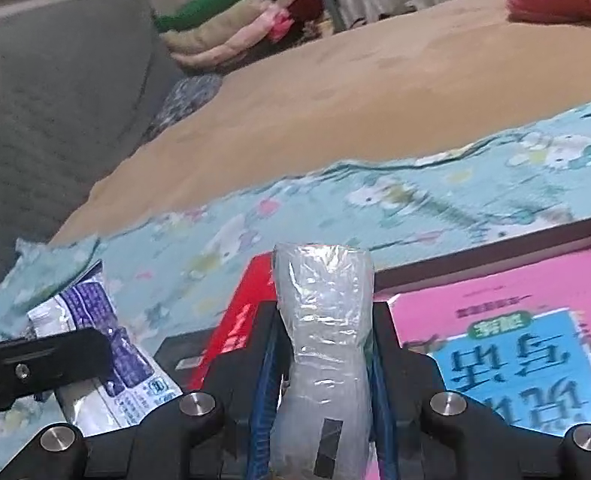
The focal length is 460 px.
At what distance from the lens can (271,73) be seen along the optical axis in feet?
4.825

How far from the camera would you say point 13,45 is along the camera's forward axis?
3.400 feet

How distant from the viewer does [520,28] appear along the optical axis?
930 millimetres

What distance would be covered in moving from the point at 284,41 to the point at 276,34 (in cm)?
5.8

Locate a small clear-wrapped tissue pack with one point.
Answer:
[322,357]

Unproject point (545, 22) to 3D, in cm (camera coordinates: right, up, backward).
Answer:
(59.4, 51.0, -90.2)

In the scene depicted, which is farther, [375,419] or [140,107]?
[140,107]

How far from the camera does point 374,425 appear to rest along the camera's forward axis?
9.2cm

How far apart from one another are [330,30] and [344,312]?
243.7cm

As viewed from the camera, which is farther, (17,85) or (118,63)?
(118,63)

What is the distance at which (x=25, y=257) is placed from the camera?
0.822m

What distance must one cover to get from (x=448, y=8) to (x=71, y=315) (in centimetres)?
162.9

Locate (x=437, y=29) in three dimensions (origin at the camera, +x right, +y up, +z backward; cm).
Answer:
(40.3, 59.6, -118.1)

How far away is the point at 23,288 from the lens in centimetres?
71.8

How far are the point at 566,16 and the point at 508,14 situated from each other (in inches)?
10.44

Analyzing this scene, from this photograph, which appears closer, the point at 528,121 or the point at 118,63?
the point at 528,121

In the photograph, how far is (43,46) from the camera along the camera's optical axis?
114.7 centimetres

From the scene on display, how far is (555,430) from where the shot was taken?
233 millimetres
